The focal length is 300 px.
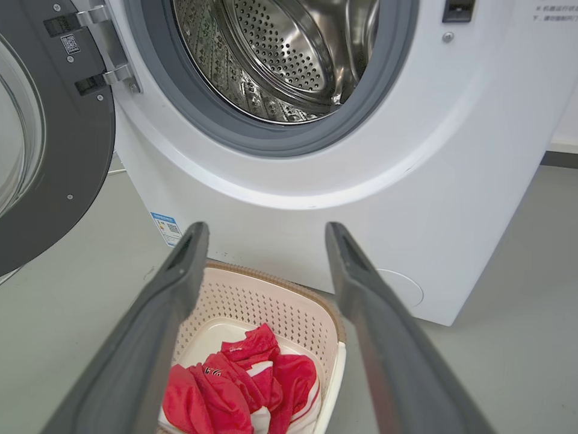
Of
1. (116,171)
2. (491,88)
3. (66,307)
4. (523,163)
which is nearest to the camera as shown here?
(491,88)

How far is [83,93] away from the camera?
14.66 inches

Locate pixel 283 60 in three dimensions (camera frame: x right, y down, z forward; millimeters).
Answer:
(-14, -375, 711)

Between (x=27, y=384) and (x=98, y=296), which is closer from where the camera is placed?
(x=27, y=384)

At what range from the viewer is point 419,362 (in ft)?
0.216

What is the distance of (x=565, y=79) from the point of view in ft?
0.813

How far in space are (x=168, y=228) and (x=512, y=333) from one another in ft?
2.262

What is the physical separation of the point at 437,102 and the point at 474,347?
1.417 feet

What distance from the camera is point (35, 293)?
0.684 m

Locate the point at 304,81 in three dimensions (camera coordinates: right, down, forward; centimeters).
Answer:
(3.7, -33.1, 73.1)

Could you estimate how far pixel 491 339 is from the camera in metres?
0.535

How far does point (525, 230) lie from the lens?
702 millimetres

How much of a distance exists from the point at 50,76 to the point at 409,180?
0.454m

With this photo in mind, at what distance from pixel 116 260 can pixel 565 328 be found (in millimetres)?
954

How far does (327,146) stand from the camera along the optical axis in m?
0.390

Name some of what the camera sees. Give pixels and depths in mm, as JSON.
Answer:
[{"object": "hinge", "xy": [110, 75], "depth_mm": 395}]

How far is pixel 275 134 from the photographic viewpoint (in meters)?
0.416

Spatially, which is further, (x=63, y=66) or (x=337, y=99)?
(x=337, y=99)
